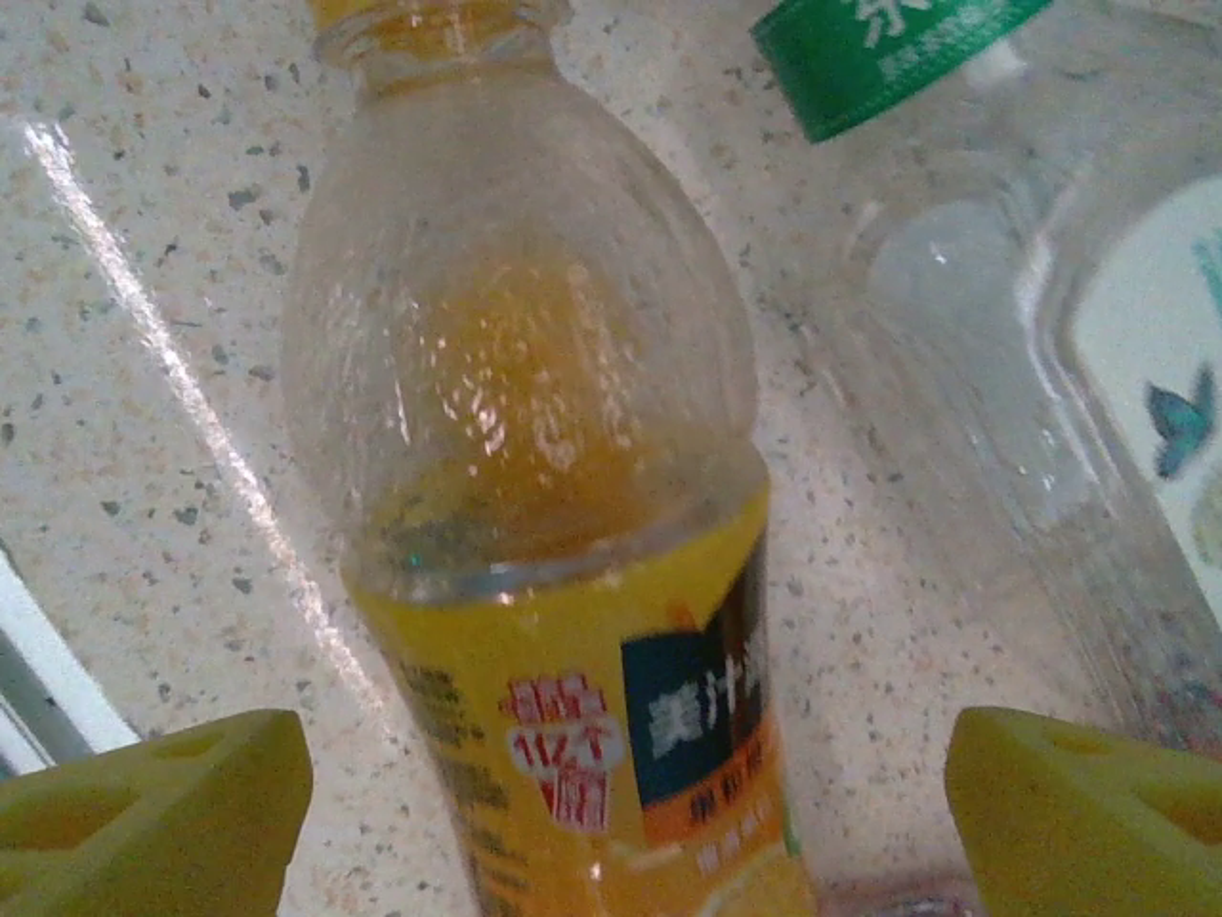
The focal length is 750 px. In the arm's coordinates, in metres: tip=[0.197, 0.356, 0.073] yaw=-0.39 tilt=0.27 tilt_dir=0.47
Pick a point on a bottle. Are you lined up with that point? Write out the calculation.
Bottle: pixel (1020, 333)
Spot straight below the gripper: (624, 742)
Offset right in the image ≈ 0.051 m
Offset up in the image ≈ 0.049 m
Image right, in the arm's axes = (cos(yaw), sin(yaw)) = (cos(-0.39), sin(-0.39)) = (0.925, -0.380)
Image up, in the arm's axes = (-sin(yaw), cos(yaw)) = (0.380, 0.925)
Move = offset right × image right + offset up × image up = 0.051 × (0.925, -0.380) + 0.049 × (0.380, 0.925) = (0.066, 0.026) m
Target = tip + move = (0.197, 0.356) + (0.066, 0.026) = (0.263, 0.382) m
Length of the move = √(0.066² + 0.026²) = 0.071 m
Lined up (within 0.02 m)? 0.071 ≥ 0.02, so no
